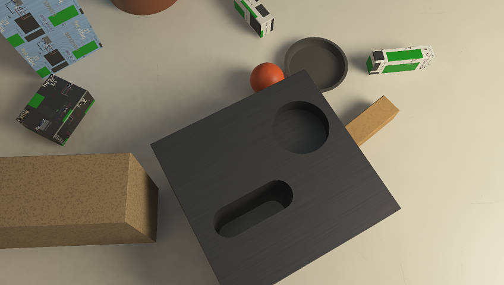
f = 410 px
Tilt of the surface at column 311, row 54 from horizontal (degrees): 0 deg
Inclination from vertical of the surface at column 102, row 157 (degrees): 90 deg
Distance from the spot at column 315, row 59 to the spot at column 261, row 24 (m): 0.074 m
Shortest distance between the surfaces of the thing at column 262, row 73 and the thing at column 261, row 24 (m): 0.049 m
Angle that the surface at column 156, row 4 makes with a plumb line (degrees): 1 deg
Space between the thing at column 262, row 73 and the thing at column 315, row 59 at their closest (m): 0.008 m
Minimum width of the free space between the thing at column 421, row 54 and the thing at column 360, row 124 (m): 0.038 m
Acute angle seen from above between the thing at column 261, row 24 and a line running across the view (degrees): 55 deg
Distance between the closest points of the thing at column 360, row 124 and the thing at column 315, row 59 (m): 0.042 m
